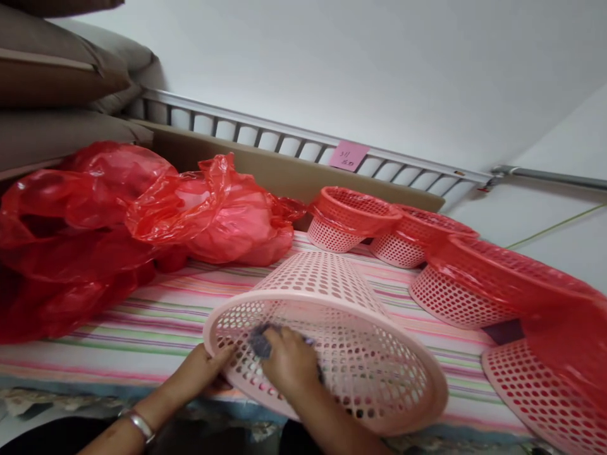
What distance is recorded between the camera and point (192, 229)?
0.800 ft

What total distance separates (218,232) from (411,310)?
671mm

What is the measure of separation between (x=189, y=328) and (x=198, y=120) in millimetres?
1007

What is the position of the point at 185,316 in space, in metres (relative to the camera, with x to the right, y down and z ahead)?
(-0.236, 0.239, 0.368)

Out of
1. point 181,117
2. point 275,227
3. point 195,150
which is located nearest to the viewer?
point 275,227

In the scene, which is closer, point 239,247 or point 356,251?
point 239,247

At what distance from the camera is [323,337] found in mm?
436

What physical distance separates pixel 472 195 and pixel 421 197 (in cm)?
48.8

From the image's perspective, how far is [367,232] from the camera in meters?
0.717

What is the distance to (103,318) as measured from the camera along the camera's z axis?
12.02 inches

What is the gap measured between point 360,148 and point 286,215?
0.531 m

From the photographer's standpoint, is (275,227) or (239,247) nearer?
(239,247)

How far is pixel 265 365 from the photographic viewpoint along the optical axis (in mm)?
312

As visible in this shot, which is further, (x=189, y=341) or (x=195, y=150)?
(x=195, y=150)

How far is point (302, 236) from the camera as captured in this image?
35.44 inches

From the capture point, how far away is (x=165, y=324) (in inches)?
13.35

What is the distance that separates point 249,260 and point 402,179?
0.965m

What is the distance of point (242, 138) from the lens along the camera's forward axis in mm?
864

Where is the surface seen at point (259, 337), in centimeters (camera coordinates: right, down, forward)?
(-8.0, 26.4, 35.2)

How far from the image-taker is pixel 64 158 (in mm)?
315

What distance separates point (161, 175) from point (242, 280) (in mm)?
367

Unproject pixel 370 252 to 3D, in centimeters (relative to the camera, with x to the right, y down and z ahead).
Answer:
(29.5, 15.1, 96.2)

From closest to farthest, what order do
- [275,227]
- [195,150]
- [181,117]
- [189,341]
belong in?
[189,341] < [275,227] < [181,117] < [195,150]
